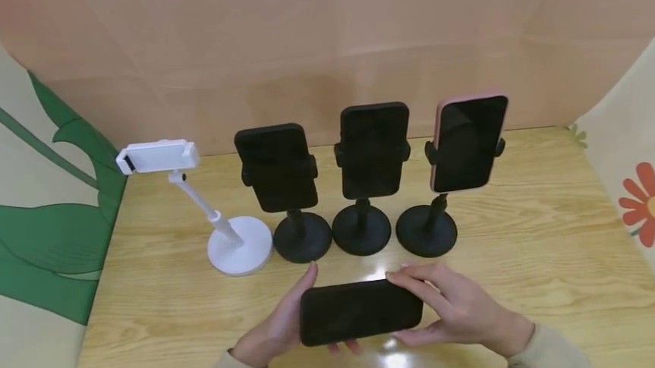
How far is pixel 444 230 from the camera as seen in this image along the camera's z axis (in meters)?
0.68

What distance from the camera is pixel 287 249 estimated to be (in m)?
0.70

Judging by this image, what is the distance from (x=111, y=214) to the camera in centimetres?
75.7

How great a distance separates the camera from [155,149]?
38.6 cm

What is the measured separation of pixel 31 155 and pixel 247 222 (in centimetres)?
36.2

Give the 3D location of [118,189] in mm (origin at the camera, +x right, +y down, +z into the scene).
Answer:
(-452, 12, 785)

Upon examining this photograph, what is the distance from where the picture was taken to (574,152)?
79.0cm

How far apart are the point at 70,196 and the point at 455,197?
729 millimetres

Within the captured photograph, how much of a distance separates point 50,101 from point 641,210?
1066mm

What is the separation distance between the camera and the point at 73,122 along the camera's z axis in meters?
0.67

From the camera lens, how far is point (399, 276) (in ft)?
1.32

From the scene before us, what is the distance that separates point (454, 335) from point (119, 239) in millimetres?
654

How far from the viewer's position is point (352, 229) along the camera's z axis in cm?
69.7

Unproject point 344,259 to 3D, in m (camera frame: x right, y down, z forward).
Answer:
(0.031, 0.155, 0.678)

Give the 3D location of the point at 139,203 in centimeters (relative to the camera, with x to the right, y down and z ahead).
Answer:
(-40.1, 4.6, 77.6)

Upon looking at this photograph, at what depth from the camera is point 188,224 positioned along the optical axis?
0.74m
